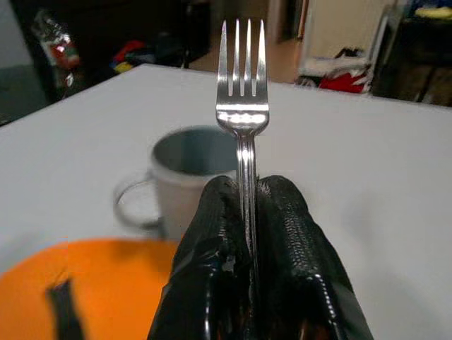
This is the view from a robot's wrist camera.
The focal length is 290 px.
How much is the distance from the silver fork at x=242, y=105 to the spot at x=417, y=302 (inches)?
~8.8 inches.

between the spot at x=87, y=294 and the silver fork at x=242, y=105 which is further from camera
The spot at x=87, y=294.

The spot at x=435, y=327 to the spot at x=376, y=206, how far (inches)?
~5.0 inches.

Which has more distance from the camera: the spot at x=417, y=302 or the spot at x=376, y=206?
The spot at x=376, y=206.

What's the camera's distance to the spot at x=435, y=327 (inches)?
~8.4 inches.

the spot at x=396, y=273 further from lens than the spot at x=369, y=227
No.

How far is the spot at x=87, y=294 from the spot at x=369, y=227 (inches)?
~10.3 inches.

